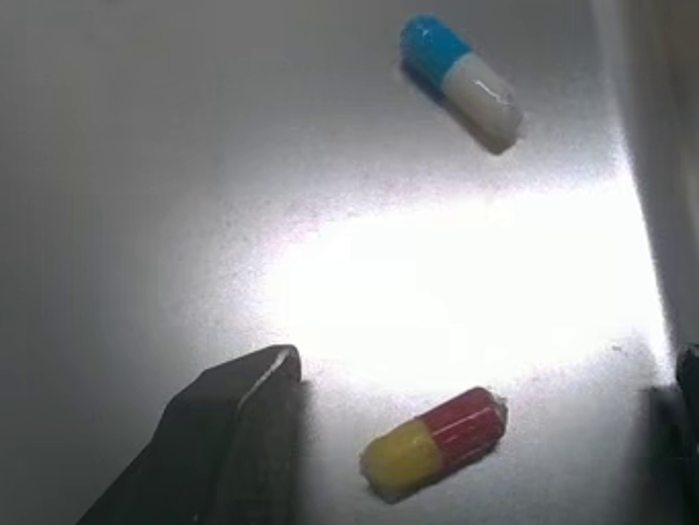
<question>Whats the length of the red-yellow capsule at pixel (435, 439)
[1] 0.02 m
[2] 0.04 m
[3] 0.08 m</question>
<answer>1</answer>
<question>How far away does the blue-white capsule at pixel (460, 78) sit from the point where this was shot?
[1] 0.12 m
[2] 0.06 m</question>
<answer>1</answer>
